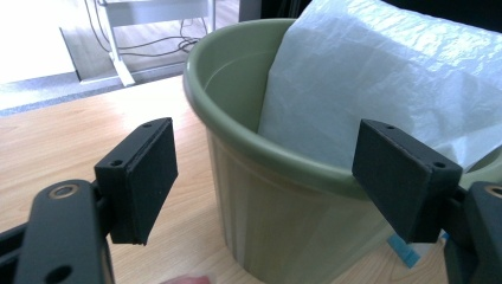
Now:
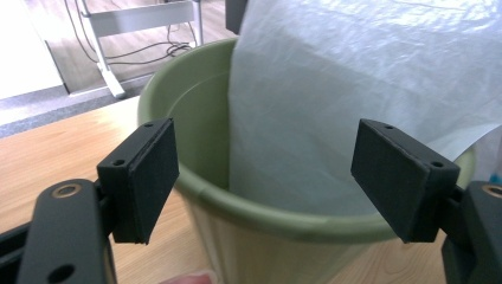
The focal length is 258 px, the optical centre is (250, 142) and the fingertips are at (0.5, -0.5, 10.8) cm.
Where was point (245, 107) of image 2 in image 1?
[286, 84]
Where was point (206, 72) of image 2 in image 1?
[249, 49]
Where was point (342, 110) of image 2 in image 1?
[389, 87]
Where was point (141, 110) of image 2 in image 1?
[188, 73]
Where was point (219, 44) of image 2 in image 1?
[267, 22]
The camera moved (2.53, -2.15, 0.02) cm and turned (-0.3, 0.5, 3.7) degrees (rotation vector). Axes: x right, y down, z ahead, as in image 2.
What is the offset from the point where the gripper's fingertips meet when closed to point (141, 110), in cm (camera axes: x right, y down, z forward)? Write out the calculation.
Match in image 1: (188, 73)
Lens distortion: small
With the camera's turn undone = (188, 73) rotated by (0.3, -0.5, -3.7) degrees = (181, 76)
Parallax in x = 181 - 141 = 40 px
Pixels from centre = 181 - 250 = -69 px
Depth = (focal length * move right - pixels from centre * move ahead) / parallax = (258 * 2.53 - (-69) * 0.02) / 40 = (652.74 - (-1.38)) / 40 = 654.12 / 40 = 16.4 cm
Right of the camera = (x - centre x) * depth / focal length = (141 - 250) * 16.4 / 258 = -6.9 cm
Down from the camera = (y - centre y) * depth / focal length = (110 - 142) * 16.4 / 258 = -2.0 cm
From the fingertips = (right, down, depth) - fingertips = (-6.9, -2.0, 16.4) - (0.5, -0.5, 10.8) = (-7.4, -1.5, 5.6) cm
Would closing now pinch that exact spot? no
